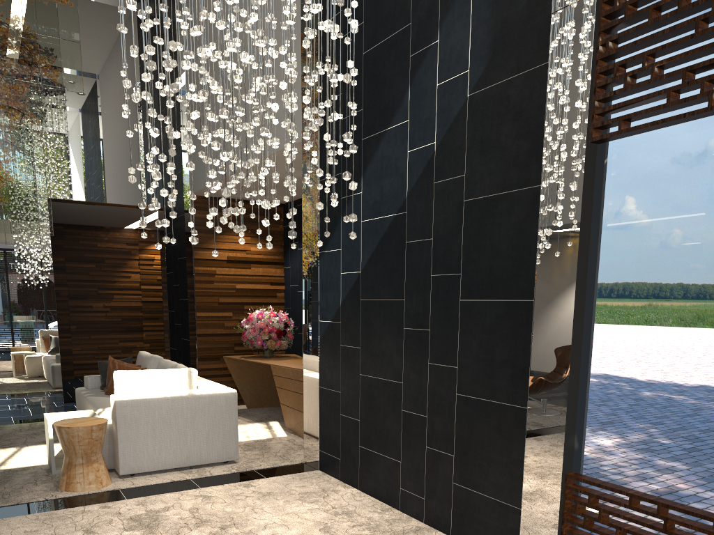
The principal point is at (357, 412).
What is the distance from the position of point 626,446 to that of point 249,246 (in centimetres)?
661

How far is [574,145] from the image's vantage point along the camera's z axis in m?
2.77

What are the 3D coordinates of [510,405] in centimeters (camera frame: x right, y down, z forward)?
(83, -4, 326)

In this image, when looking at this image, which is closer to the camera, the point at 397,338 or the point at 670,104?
the point at 670,104

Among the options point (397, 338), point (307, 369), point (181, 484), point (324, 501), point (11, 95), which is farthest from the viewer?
point (11, 95)

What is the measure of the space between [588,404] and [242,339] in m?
5.62

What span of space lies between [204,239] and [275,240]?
3.33 ft

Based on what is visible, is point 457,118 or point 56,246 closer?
point 457,118

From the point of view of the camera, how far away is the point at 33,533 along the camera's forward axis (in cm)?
377

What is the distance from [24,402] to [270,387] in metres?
3.41

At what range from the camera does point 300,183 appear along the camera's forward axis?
6.92m

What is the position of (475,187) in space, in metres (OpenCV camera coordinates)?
(0.66, -1.25, 3.35)

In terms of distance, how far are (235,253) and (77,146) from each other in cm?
260

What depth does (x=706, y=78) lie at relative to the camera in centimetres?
215

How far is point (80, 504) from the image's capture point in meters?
4.36

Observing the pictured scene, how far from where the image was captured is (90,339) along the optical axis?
37.1ft

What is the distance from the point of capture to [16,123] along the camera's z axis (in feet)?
22.9

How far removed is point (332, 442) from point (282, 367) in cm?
203

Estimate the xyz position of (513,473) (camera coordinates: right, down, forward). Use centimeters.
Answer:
(85, 34, 328)

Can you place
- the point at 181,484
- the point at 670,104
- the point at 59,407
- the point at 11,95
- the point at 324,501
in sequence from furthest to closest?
the point at 59,407
the point at 11,95
the point at 181,484
the point at 324,501
the point at 670,104

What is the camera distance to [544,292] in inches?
118

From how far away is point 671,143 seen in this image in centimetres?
239

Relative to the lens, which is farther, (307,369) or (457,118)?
(307,369)
